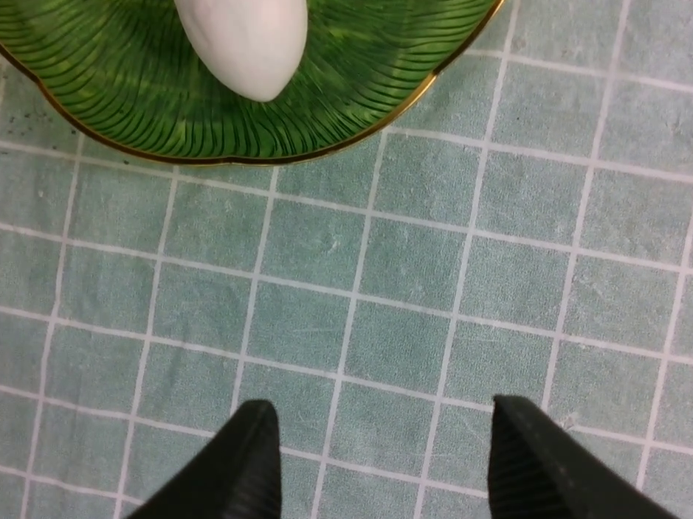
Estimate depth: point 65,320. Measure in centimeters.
33.4 cm.
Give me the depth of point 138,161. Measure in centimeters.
That's 32.8 cm.
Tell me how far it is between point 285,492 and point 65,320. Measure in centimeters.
About 13.7 cm, straight-line.
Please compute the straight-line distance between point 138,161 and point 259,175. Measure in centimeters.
6.0 cm or so.
